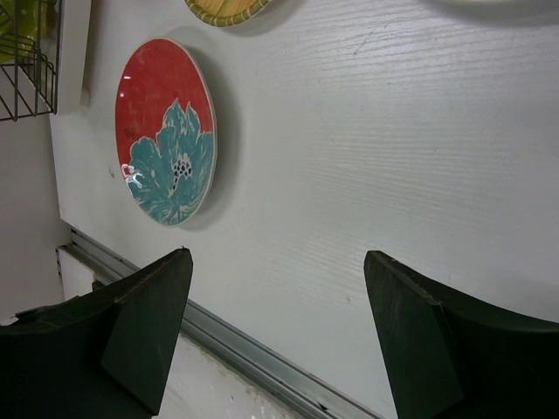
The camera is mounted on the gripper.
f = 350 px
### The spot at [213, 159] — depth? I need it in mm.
334 mm

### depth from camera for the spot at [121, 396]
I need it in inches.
3.4 in

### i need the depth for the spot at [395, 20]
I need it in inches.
9.0 in

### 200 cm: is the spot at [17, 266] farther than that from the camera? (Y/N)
N

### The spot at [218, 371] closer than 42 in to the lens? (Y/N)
Y

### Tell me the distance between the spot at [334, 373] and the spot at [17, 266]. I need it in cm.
75.3 cm

